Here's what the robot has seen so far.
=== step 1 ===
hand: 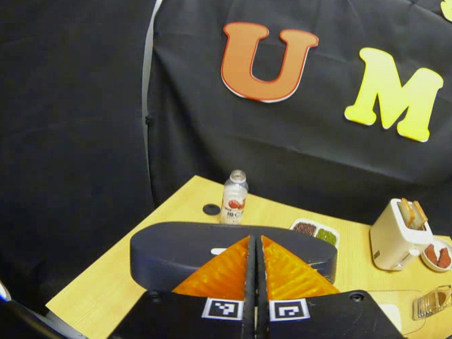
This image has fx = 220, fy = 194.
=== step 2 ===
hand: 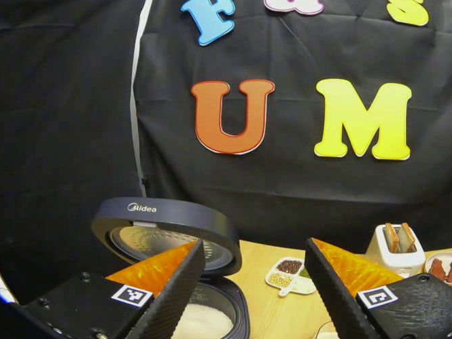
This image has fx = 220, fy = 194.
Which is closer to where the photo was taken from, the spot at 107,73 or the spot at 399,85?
The spot at 399,85, I think.
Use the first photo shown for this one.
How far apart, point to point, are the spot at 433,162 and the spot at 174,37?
Around 1148 mm, point to point.
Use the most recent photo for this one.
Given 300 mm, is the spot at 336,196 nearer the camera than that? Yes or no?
no
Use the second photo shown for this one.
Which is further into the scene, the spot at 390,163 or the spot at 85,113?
The spot at 85,113 is the farther one.
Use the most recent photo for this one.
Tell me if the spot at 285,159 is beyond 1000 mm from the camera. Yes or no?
no
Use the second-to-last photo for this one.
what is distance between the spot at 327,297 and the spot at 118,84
They're about 838 mm apart.
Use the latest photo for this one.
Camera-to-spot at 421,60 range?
About 443 mm from the camera.
